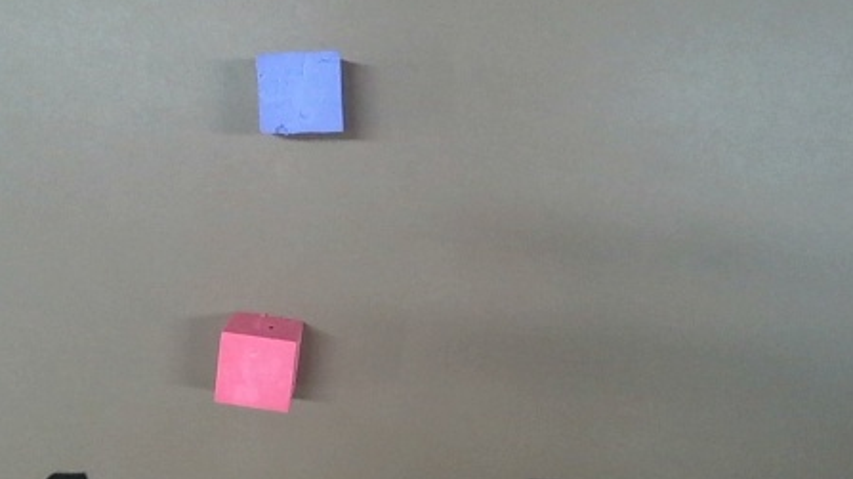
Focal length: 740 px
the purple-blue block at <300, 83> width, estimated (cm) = 5.9
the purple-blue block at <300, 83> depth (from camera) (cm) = 54.6
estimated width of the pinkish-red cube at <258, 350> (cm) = 6.3
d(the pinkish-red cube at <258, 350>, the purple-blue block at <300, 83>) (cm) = 20.8
